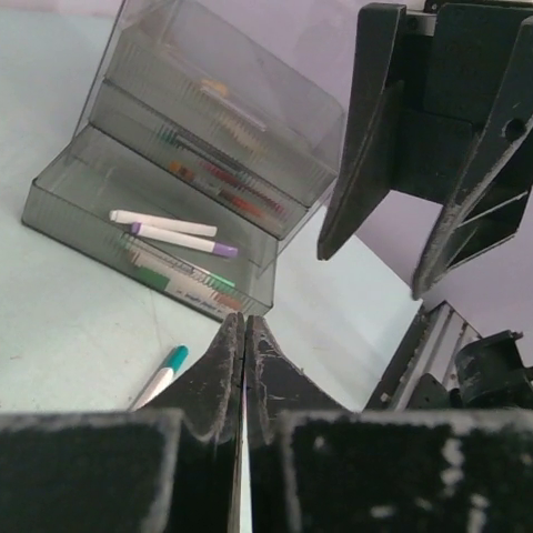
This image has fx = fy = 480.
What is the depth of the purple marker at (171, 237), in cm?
54.7
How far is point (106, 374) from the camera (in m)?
0.378
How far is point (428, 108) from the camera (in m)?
0.240
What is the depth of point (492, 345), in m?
0.465
